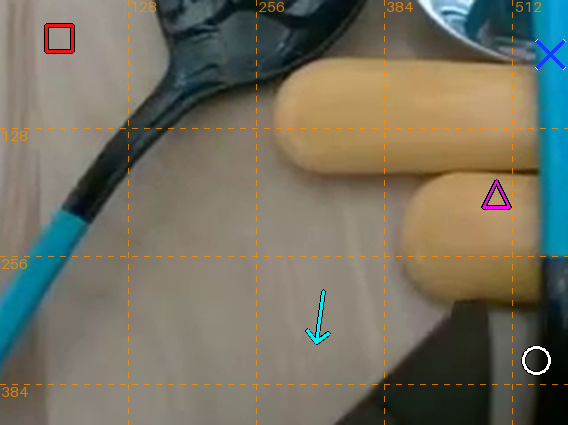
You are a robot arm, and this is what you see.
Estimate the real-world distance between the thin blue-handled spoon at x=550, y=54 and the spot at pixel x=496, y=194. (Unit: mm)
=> 19 mm.
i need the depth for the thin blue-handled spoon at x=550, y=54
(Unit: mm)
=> 91 mm.
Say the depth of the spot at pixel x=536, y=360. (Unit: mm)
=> 92 mm.
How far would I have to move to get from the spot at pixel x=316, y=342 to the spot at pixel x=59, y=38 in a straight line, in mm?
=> 62 mm.
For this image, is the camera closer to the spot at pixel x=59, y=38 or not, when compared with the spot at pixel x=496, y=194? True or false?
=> False.
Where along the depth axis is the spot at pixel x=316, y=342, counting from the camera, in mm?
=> 99 mm.
